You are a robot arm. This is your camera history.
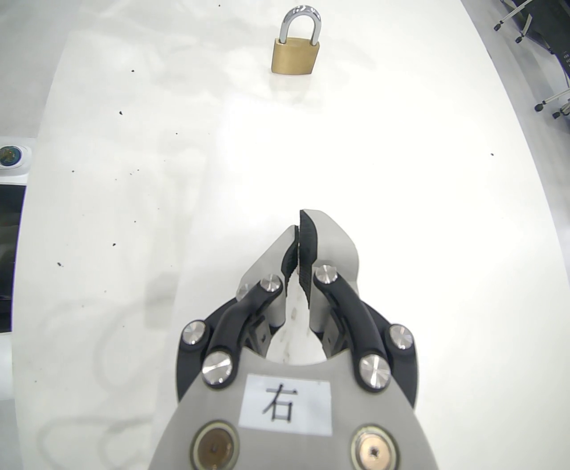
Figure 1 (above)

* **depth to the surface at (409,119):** 0.240 m
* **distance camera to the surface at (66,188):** 0.157 m
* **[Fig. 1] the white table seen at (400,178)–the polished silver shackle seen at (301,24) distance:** 0.219 m
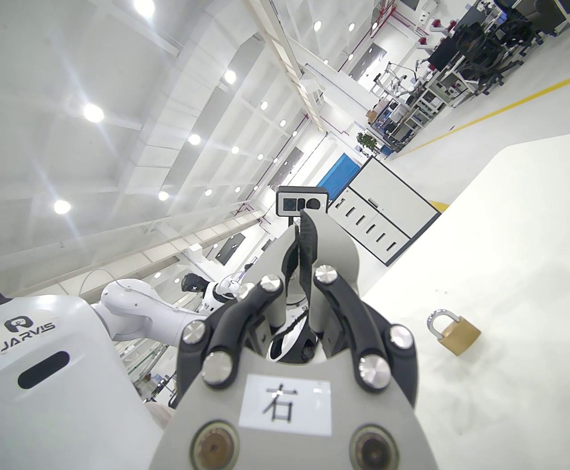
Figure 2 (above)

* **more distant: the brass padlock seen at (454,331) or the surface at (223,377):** The brass padlock seen at (454,331)
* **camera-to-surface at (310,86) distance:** 5.454 m
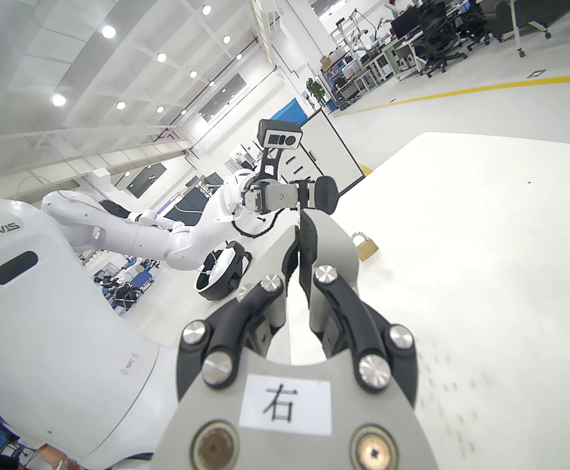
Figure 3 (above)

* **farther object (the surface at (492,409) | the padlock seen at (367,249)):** The padlock seen at (367,249)
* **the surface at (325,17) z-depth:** 5.364 m
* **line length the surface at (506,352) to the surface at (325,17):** 7.574 m
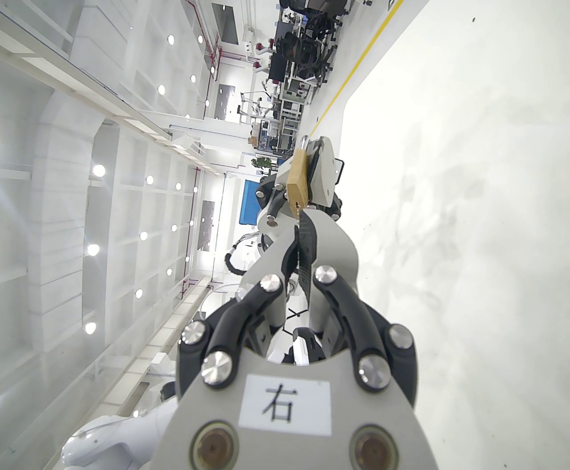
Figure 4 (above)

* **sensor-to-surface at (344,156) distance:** 0.559 m
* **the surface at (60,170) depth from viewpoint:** 2.669 m
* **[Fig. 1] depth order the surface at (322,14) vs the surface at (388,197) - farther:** The surface at (322,14)
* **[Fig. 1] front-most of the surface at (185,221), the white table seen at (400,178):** The surface at (185,221)
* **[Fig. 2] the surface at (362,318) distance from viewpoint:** 0.082 m
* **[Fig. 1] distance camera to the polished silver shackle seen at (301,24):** 0.248 m
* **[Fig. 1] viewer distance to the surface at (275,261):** 0.090 m
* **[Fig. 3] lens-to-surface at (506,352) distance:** 0.192 m
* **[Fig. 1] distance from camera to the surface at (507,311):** 0.204 m
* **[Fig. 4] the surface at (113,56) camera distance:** 3.116 m
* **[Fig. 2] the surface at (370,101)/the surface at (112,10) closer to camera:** The surface at (112,10)
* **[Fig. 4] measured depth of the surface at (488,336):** 0.174 m
